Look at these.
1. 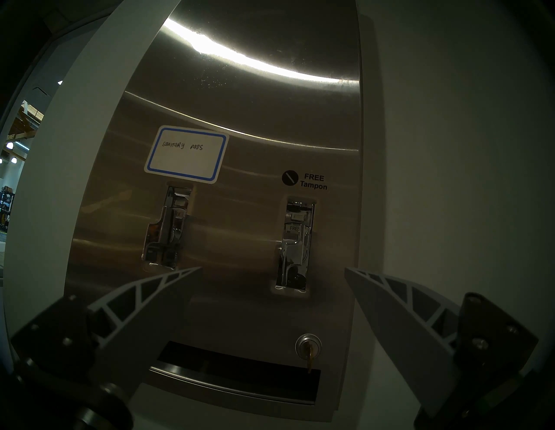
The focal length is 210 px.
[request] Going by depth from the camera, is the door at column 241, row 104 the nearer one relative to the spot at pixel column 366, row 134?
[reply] Yes.
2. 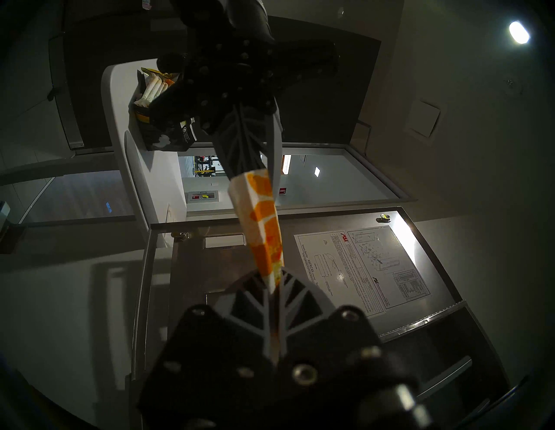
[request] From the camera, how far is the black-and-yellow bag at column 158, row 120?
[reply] 158 mm.
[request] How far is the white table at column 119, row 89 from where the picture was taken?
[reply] 311 mm.
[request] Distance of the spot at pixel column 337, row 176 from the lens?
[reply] 2426 mm.
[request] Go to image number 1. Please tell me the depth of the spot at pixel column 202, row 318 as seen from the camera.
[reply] 183 mm.
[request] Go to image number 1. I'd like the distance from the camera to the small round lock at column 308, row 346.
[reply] 171 mm.
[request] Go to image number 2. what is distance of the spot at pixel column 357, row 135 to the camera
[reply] 2028 mm.
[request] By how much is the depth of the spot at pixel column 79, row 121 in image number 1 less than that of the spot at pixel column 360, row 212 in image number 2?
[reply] 317 mm.
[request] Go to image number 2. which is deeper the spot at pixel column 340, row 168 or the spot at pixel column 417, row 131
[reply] The spot at pixel column 340, row 168.
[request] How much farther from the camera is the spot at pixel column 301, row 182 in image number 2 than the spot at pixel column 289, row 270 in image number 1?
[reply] 3089 mm.
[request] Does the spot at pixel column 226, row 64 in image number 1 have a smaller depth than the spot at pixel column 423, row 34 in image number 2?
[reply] Yes.
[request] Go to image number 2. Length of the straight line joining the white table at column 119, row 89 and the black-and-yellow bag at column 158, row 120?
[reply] 269 mm.
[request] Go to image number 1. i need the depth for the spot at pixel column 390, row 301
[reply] 74 mm.
